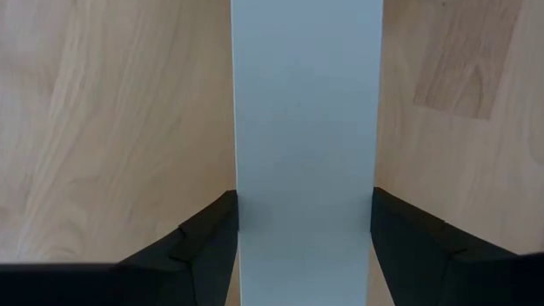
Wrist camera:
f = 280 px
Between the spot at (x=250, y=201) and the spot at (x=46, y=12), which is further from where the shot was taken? The spot at (x=46, y=12) is further away.
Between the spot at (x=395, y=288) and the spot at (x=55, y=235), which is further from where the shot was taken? The spot at (x=55, y=235) is further away.
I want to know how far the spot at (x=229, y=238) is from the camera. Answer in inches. Its depth is about 3.4 inches.
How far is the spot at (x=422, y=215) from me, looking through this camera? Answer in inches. It's 3.1 inches away.
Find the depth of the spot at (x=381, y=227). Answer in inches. It's 3.5 inches away.
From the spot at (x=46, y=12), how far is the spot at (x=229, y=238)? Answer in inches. Somewhere around 7.7 inches.
